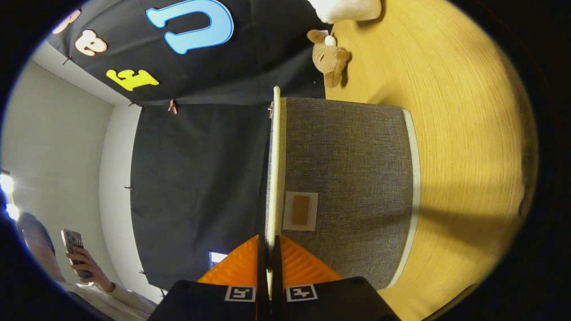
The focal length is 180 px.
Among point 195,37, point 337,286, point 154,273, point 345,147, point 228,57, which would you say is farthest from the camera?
point 154,273

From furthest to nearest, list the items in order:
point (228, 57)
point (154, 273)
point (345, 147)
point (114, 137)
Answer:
1. point (114, 137)
2. point (154, 273)
3. point (228, 57)
4. point (345, 147)

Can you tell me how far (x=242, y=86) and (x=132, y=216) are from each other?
1395 millimetres

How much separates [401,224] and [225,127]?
105.3 centimetres

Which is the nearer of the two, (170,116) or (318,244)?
(318,244)

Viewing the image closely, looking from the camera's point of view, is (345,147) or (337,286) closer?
(337,286)

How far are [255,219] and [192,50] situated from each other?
3.384ft

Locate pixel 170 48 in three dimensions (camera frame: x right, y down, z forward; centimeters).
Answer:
(-48.7, -56.7, 53.9)

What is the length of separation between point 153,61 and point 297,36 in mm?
703

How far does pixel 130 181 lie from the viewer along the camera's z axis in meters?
1.06

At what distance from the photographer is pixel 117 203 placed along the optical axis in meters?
1.04

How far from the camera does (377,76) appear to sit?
256 mm

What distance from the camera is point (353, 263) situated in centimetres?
14.6

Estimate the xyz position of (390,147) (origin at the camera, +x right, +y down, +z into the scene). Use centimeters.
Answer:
(11.1, -1.6, 17.3)

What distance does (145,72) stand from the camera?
2.263 feet

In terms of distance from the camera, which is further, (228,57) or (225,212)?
(225,212)

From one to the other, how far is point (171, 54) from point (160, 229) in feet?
4.15

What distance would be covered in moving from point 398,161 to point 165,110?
143.9 centimetres

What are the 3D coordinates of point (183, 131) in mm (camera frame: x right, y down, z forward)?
(-675, -226, 1078)

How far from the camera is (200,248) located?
97.5 cm

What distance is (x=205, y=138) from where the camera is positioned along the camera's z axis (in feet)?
3.46

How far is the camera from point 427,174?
0.16 meters

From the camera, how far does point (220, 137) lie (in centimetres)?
104.2
